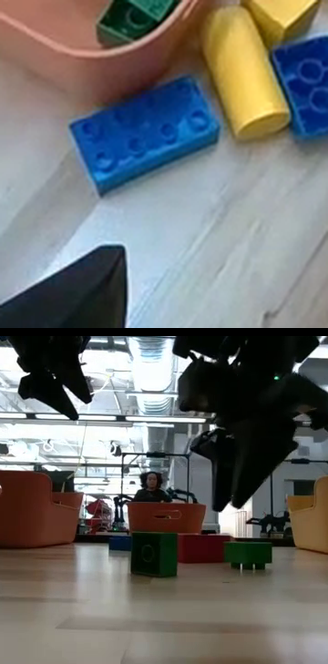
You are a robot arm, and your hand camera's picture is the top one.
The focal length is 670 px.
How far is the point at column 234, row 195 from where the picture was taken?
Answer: 32.4cm.
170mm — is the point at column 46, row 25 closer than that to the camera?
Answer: Nope.
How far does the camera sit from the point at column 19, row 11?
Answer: 35.3cm.
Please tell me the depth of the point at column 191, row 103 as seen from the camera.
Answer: 31.8cm.
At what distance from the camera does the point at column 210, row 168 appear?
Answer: 32.8cm.
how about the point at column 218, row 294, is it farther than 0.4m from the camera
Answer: Nope.
